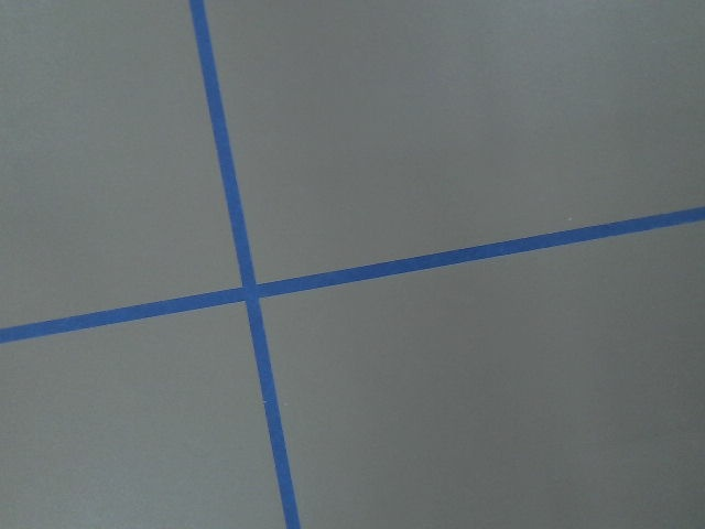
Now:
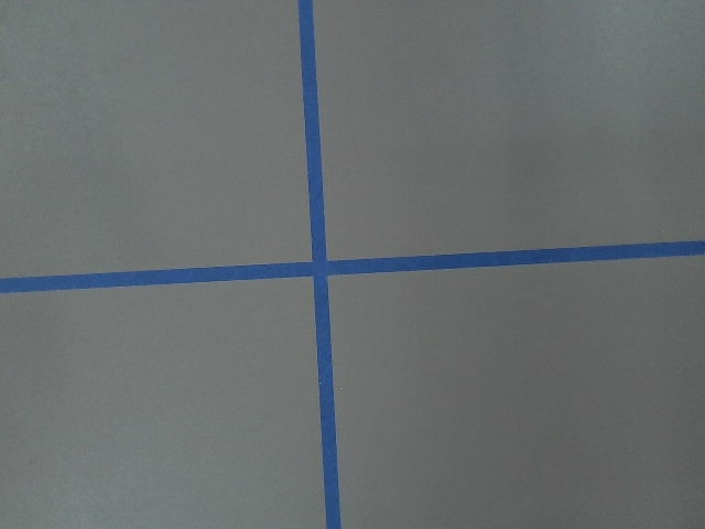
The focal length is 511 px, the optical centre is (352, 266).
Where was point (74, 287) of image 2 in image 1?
[11, 339]
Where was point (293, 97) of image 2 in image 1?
[205, 130]
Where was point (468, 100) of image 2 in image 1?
[374, 116]
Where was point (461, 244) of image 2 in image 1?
[382, 253]
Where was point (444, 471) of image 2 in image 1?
[392, 468]
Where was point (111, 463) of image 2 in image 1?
[71, 504]
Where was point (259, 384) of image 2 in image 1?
[205, 410]
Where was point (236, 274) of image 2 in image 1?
[170, 308]
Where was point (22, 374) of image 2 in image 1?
out of view
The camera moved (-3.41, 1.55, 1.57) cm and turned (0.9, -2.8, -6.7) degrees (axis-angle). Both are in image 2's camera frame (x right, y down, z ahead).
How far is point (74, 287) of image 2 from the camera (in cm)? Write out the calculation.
In image 1: (11, 339)
Lens distortion: small
With the camera's turn undone = (11, 339) rotated by (-0.9, 2.8, 6.7) degrees = (39, 307)
Disparity in x = 39 − 74 = -35 px
Pixels from centre = 39 − 352 = -313 px
Depth = (focal length × move right − pixels from centre × move ahead) ÷ disparity = (511 × (-3.41) − (-313) × 1.57) ÷ (-35) = (-1742.51 − (-491.41)) ÷ (-35) = -1251.1 ÷ (-35) = 35.7 cm
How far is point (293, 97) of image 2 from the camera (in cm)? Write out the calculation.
In image 1: (205, 130)
Lens distortion: small
With the camera's turn undone = (205, 130) rotated by (-0.9, 2.8, 6.7) degrees = (248, 126)
Disparity in x = 248 − 293 = -45 px
Pixels from centre = 248 − 352 = -104 px
Depth = (focal length × move right − pixels from centre × move ahead) ÷ disparity = (511 × (-3.41) − (-104) × 1.57) ÷ (-45) = (-1742.51 − (-163.28)) ÷ (-45) = -1579.23 ÷ (-45) = 35.1 cm
